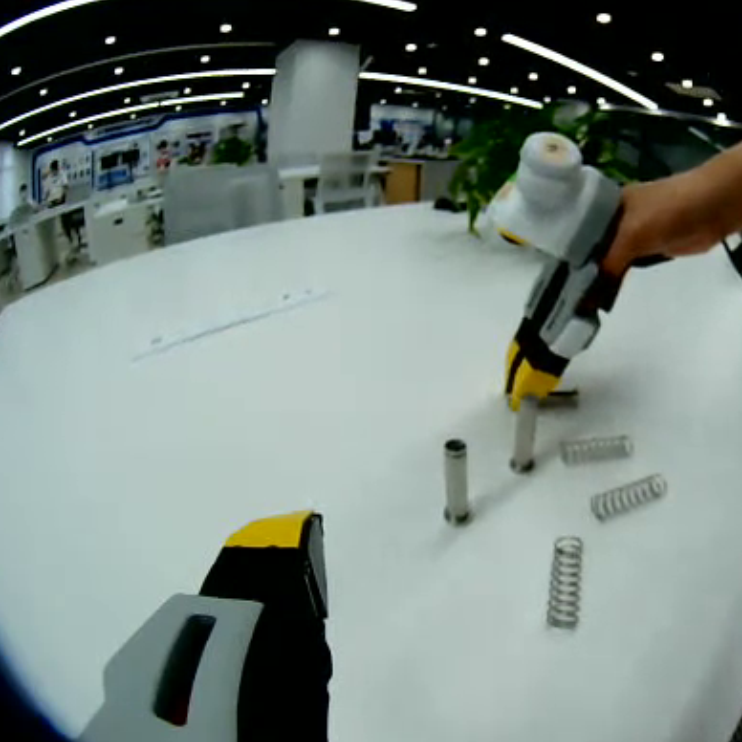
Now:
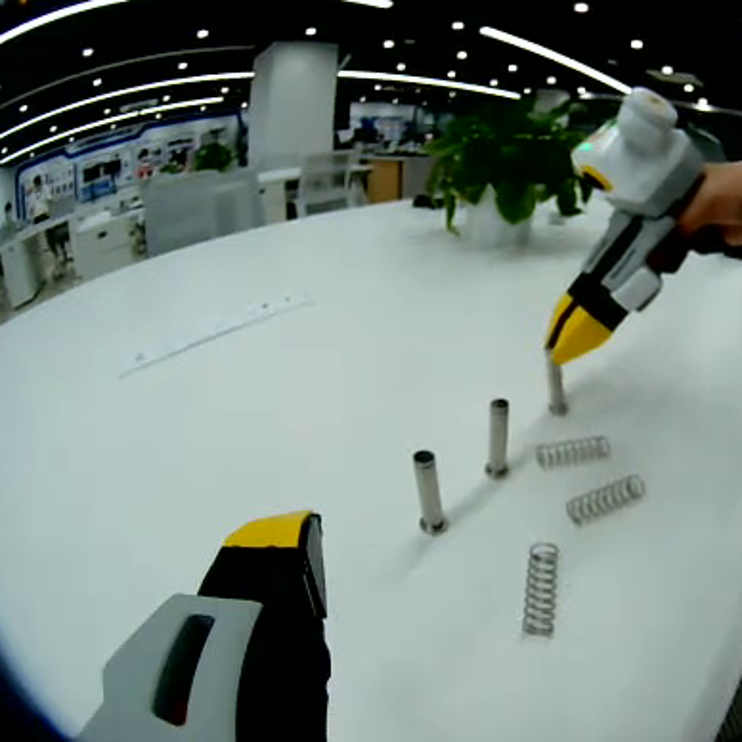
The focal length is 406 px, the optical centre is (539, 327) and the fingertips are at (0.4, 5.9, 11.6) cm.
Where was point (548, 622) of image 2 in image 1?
[572, 614]
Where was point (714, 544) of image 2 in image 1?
[733, 545]
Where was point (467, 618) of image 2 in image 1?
[490, 610]
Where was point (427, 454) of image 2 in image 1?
[458, 443]
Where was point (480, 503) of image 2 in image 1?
[505, 497]
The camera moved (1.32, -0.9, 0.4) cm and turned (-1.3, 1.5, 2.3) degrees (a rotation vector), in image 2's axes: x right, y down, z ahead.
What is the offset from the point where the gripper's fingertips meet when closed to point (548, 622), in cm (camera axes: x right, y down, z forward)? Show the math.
In image 1: (572, 614)
Lens distortion: too large to triangulate
Depth ≈ 16.8 cm
Right of the camera ≈ 0.5 cm
Down from the camera ≈ 15.1 cm
Offset = (right, down, depth) - fingertips = (0.5, 15.1, 16.8) - (0.4, 5.9, 11.6) = (0.1, 9.2, 5.2) cm
Is that point where the fingertips would close? no
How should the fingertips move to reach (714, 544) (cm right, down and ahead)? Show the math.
In image 1: (733, 545)
Lens distortion: too large to triangulate
Depth ≈ 21.7 cm
Right of the camera ≈ 11.3 cm
Down from the camera ≈ 13.9 cm
Offset = (right, down, depth) - fingertips = (11.3, 13.9, 21.7) - (0.4, 5.9, 11.6) = (10.9, 8.0, 10.1) cm
Is that point where the fingertips would close? no
